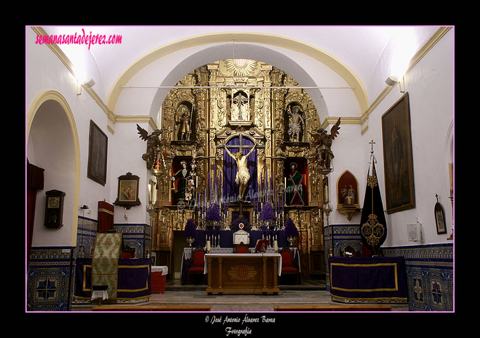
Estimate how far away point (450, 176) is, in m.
6.270
